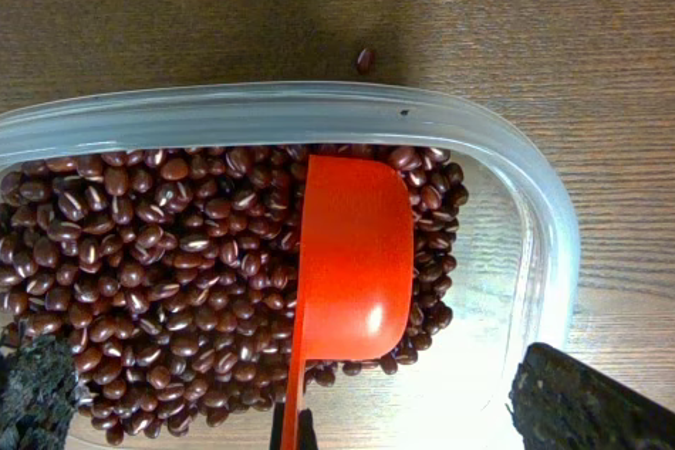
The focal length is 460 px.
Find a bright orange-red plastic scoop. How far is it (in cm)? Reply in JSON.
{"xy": [357, 215], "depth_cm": 11.6}
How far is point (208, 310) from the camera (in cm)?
13.6
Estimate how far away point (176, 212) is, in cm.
12.6
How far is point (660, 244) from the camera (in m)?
0.186
